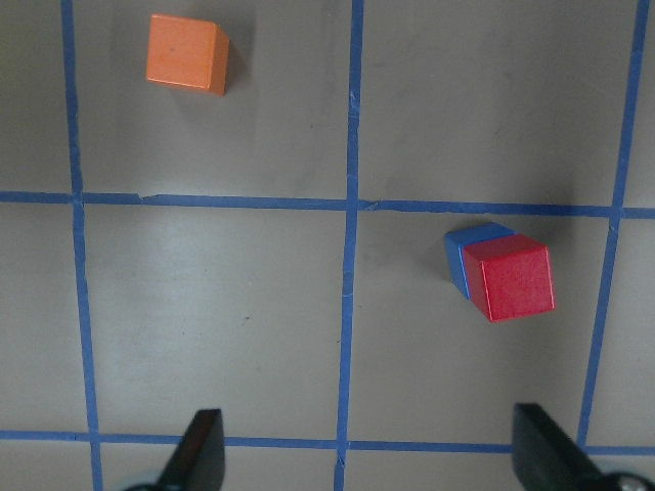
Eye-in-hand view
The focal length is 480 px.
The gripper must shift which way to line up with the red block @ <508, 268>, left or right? right
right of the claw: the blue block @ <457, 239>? yes
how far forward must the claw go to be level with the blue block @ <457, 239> 24.6 centimeters
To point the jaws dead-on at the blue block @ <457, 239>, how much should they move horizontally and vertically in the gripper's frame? right by 9.5 centimeters, up by 3.6 centimeters
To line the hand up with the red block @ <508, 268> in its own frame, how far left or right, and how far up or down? right by 11.5 centimeters, up by 2.1 centimeters
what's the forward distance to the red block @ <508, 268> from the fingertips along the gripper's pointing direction 18.3 centimeters
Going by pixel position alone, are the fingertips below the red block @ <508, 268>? yes
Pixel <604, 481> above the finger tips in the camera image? no
